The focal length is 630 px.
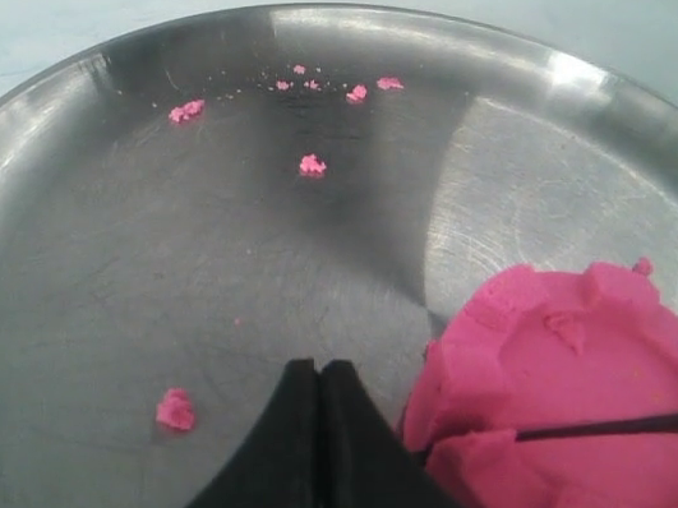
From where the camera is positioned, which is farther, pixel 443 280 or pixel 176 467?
pixel 443 280

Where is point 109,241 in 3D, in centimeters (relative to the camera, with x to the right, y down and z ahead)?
(-6.1, -0.3, 16.5)

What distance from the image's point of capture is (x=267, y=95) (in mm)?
217

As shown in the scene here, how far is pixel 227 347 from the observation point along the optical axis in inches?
5.97

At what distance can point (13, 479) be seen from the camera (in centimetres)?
12.4

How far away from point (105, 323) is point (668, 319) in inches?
4.94

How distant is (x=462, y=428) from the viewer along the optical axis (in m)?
0.118

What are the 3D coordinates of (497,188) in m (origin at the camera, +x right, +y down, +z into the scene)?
(0.051, -0.021, 0.205)

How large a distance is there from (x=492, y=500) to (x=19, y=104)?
0.508 ft

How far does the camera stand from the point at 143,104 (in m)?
0.197

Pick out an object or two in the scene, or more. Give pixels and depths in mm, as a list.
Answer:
- thin blade [622,424]: 120 mm
- dough [570,397]: 124 mm

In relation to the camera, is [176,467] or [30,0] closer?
[176,467]

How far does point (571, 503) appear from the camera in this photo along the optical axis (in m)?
0.105

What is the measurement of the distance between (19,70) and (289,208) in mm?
107

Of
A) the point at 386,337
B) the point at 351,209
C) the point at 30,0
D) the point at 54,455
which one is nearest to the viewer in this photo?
the point at 54,455

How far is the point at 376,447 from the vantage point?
86 millimetres

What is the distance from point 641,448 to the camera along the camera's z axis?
117mm

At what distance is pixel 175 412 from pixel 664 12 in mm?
306
